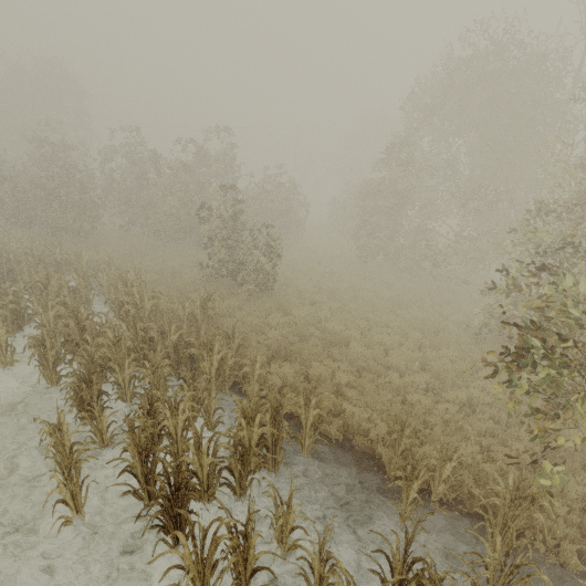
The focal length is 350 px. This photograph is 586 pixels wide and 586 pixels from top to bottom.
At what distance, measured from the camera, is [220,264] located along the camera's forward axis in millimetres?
15153

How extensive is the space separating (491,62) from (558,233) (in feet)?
39.3

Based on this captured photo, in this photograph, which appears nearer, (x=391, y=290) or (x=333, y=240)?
(x=391, y=290)

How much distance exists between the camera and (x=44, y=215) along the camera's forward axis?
20.4 m

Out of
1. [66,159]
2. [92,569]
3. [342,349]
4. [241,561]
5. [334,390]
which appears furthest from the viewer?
[66,159]

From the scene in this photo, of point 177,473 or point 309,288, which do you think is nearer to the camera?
point 177,473

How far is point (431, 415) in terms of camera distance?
839 centimetres

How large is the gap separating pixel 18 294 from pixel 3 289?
26.5 inches

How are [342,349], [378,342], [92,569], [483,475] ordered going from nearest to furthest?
1. [92,569]
2. [483,475]
3. [342,349]
4. [378,342]

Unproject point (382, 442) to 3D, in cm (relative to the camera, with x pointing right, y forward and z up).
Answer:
(181, 719, -304)

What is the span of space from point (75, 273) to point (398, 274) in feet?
53.8

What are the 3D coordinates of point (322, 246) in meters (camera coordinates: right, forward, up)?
(2.21, 26.66, 3.53)

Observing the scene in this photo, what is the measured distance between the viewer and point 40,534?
18.2 ft

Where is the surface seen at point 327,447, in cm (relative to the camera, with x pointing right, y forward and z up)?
(73, 746, -325)

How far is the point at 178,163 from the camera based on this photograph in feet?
66.1

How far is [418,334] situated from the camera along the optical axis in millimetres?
12230

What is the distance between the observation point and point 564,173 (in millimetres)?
8541

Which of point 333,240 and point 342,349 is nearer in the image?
point 342,349

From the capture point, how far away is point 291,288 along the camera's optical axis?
16.1m

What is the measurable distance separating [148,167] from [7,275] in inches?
502

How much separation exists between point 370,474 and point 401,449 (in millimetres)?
900

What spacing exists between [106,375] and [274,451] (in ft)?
17.2

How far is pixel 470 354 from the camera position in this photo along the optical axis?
11.6 meters
